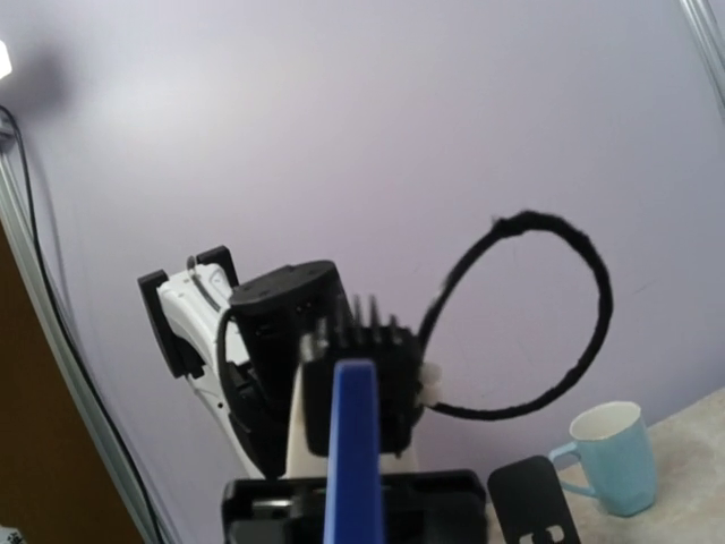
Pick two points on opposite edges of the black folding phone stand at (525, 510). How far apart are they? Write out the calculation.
Physical size ≈ 6.6 cm
Edge pixels: (498, 520), (564, 497)
Size in the image = sqrt((564 - 498)^2 + (520 - 497)^2) = 70 px
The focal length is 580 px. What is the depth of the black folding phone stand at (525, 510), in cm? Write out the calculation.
Distance = focal length * physical size / size in the image = 580 * 6.6 / 70 = 54.7 cm
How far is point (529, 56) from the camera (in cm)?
75.8
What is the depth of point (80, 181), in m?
0.735
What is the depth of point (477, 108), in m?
0.758
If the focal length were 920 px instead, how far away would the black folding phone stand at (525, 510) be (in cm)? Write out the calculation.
Distance = focal length * physical size / size in the image = 920 * 6.6 / 70 = 86.7 cm
